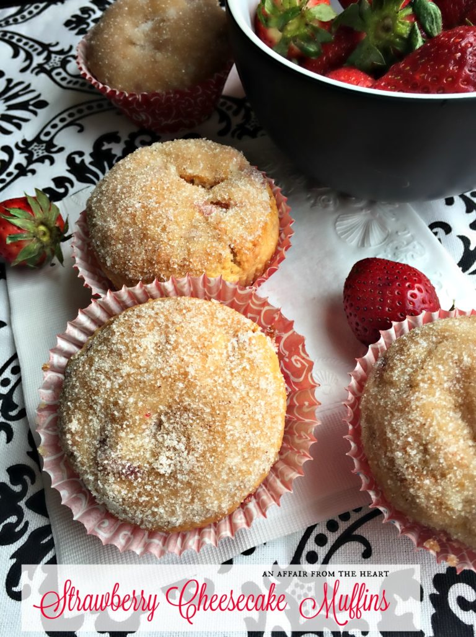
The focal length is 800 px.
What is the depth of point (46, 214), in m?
0.24
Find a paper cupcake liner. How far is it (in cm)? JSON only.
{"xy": [279, 469], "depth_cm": 20.7}
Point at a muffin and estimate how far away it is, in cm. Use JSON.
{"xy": [173, 413], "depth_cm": 19.5}
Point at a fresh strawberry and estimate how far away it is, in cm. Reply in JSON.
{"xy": [384, 296], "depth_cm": 21.9}
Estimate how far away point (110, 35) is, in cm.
27.2
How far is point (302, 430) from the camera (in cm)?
20.9
